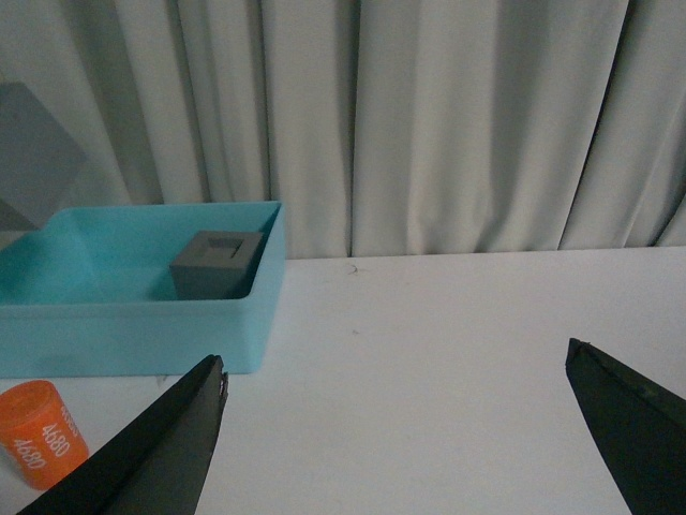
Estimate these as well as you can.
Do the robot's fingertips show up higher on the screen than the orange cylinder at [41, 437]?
Yes.
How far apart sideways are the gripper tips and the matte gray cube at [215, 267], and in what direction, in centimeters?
Best guess: 15.3 cm left.
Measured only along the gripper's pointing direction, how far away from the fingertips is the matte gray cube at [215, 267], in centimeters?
Estimated 33.7 cm.
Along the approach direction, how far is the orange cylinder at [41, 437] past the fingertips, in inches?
5.3 in.
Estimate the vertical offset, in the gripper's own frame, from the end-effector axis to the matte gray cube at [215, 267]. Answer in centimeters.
It's 17.6 cm down in the gripper's frame.
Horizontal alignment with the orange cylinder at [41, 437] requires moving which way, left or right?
Left!
